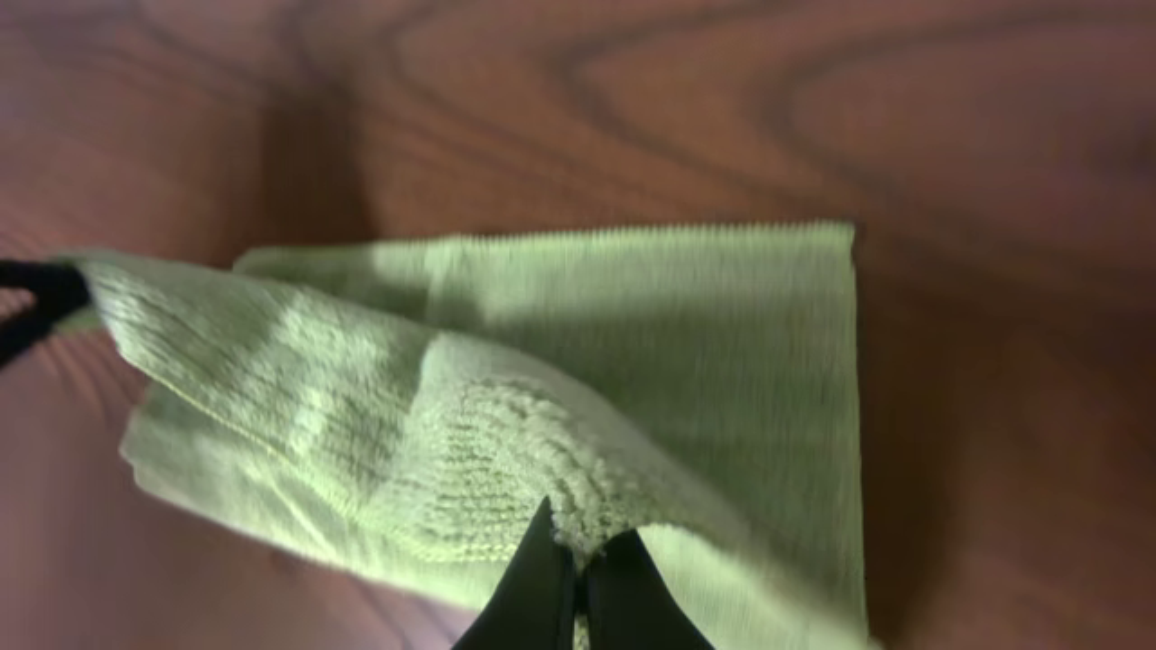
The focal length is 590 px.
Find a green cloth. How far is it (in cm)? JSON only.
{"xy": [367, 417], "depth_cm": 21.6}
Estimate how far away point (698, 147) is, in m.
0.21
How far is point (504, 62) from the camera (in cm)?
26.0
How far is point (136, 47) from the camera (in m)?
0.41
